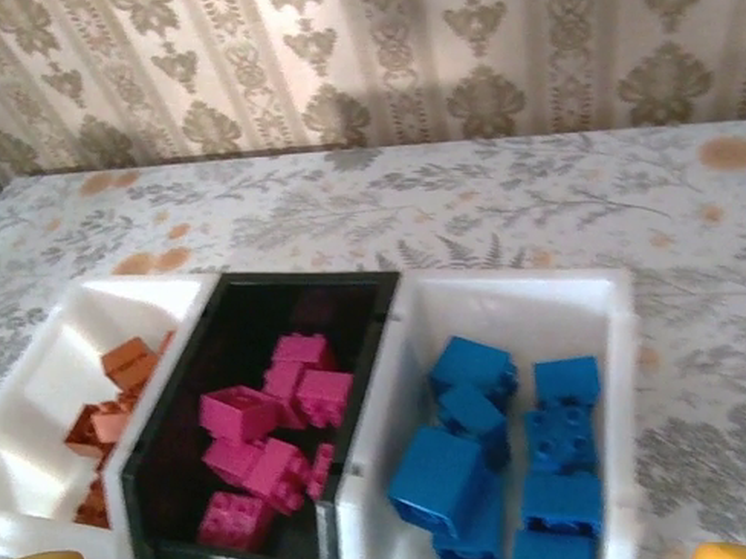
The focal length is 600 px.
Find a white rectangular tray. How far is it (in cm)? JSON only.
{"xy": [541, 315], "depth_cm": 32.4}
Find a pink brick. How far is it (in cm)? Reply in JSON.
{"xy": [240, 413], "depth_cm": 33.1}
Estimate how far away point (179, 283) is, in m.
0.38
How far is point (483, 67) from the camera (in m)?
0.49
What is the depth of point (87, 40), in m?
0.56
